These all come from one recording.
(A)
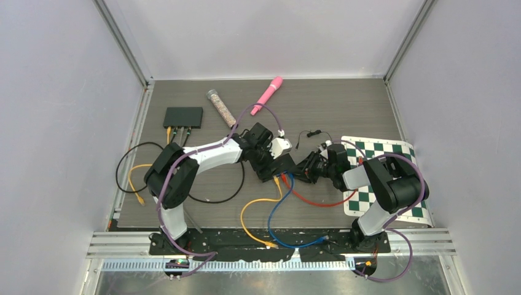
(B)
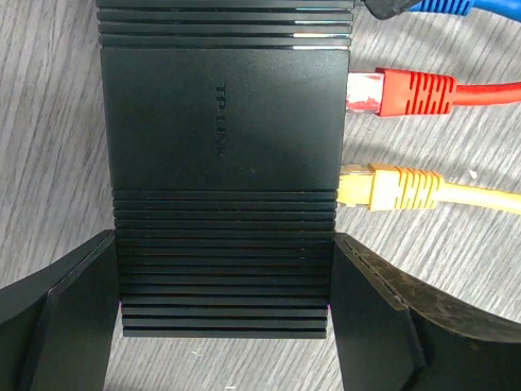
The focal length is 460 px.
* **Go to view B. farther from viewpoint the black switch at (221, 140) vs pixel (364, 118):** pixel (364, 118)
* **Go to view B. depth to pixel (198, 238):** 13.2cm
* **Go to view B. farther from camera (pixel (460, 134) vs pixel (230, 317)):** pixel (460, 134)
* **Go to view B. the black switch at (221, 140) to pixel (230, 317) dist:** 5.5cm
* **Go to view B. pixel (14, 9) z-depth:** 13.1cm
